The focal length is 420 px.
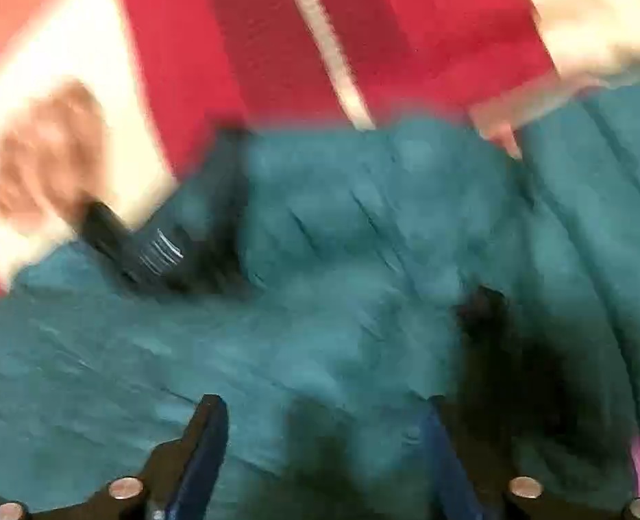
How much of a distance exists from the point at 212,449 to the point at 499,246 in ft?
0.520

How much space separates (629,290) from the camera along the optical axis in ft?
0.436

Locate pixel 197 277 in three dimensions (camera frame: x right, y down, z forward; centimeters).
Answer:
(-8.2, 1.1, 27.6)

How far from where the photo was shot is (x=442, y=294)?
206 mm

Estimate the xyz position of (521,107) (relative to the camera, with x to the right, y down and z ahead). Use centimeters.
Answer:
(12.5, -9.8, 23.1)

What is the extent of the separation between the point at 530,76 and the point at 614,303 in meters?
0.160

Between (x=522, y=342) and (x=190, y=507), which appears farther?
(x=522, y=342)

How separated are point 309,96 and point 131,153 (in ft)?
0.483

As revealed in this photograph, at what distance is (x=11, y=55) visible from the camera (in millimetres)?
325

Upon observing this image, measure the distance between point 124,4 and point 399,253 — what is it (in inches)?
12.00

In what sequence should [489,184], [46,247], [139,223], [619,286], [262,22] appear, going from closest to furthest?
[619,286]
[489,184]
[262,22]
[139,223]
[46,247]

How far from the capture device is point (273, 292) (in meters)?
0.250

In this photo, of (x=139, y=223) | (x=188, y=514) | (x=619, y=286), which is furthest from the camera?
(x=139, y=223)

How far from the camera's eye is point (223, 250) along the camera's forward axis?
0.272 metres

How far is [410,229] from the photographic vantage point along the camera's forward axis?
227 mm

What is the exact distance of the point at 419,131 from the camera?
0.749ft

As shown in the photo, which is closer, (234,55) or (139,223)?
(234,55)

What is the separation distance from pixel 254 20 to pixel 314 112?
0.086 m

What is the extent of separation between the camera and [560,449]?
124mm

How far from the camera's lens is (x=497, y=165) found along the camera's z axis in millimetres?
223

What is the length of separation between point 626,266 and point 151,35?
0.344 metres

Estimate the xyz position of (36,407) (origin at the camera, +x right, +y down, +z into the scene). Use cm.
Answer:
(-16.0, 8.0, 18.8)
